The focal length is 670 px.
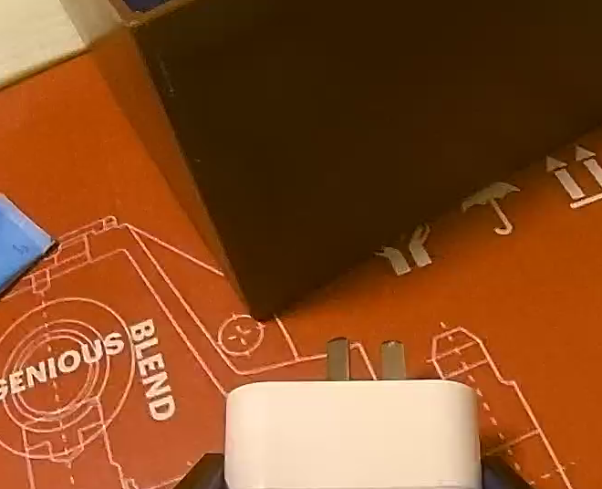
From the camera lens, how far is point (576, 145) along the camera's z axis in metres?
0.240

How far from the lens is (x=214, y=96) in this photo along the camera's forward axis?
144 millimetres

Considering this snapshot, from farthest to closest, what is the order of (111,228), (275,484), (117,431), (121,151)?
(121,151)
(111,228)
(117,431)
(275,484)

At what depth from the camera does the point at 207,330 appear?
21.8 centimetres

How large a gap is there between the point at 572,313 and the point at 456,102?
0.245 ft

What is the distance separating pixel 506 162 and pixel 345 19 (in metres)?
0.102

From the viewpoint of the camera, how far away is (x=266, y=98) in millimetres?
151

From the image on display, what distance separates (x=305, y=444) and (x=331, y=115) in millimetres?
81

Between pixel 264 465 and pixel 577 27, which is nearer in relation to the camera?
pixel 264 465

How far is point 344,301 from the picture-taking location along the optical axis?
8.51 inches

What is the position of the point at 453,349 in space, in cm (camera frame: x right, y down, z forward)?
(4.6, 3.1, 20.0)

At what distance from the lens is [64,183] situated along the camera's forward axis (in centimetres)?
27.2

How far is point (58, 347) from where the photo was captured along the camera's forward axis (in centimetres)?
22.4

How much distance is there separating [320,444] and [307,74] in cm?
8.1

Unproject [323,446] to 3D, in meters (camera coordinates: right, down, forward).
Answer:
(0.004, 0.037, 0.122)

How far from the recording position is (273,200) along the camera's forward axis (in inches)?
6.98

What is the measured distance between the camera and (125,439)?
0.200 m

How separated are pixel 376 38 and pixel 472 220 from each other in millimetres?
93

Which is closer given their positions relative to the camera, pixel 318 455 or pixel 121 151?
pixel 318 455

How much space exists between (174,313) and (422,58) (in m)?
0.116

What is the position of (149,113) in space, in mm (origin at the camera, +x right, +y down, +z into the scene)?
(-41, -35, 178)

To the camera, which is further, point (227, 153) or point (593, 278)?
point (593, 278)

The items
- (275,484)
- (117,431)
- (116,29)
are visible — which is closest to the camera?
(275,484)
